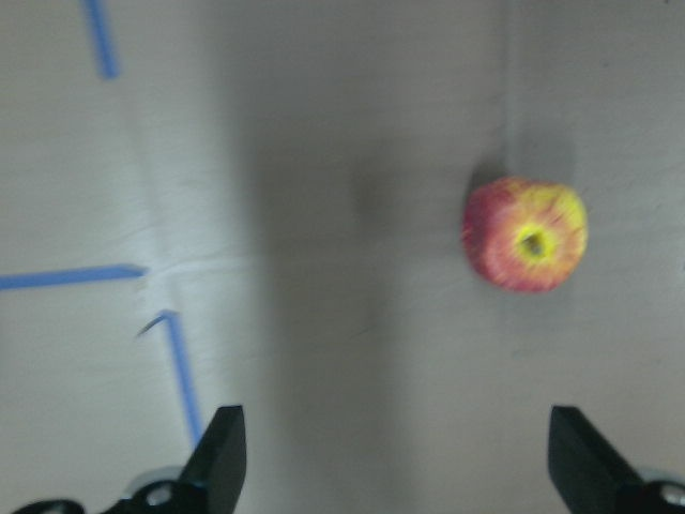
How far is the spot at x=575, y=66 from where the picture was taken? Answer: 25.5 centimetres
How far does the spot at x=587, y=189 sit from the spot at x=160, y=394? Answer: 27.6 centimetres
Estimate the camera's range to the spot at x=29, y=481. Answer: 31.7 centimetres
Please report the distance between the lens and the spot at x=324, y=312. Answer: 29.1 centimetres
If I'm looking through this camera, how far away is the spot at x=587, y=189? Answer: 27.8 centimetres
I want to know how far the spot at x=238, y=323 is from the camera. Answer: 29.0 centimetres
